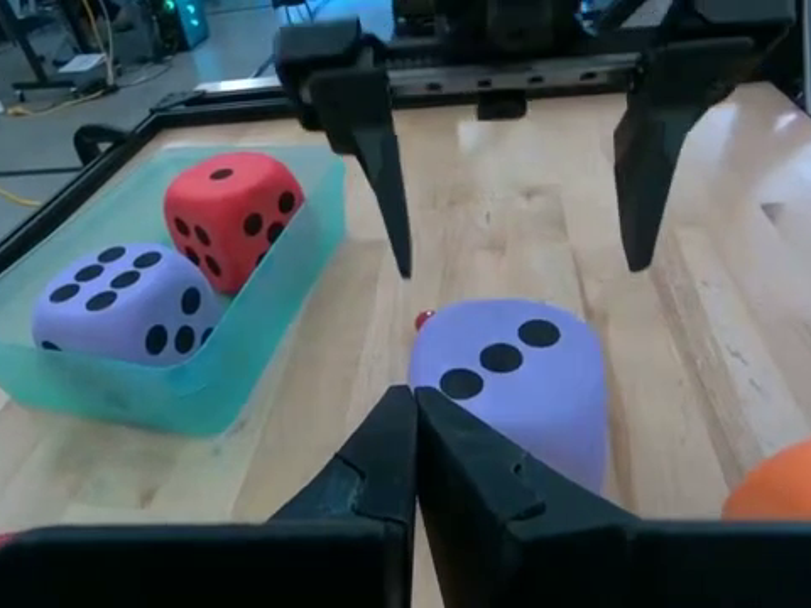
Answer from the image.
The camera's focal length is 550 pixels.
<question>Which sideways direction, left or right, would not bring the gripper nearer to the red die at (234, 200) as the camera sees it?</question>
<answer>Right.</answer>
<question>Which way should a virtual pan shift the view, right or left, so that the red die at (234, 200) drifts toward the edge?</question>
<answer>Right.</answer>
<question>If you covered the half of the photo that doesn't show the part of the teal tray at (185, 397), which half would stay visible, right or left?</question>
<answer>Left.</answer>
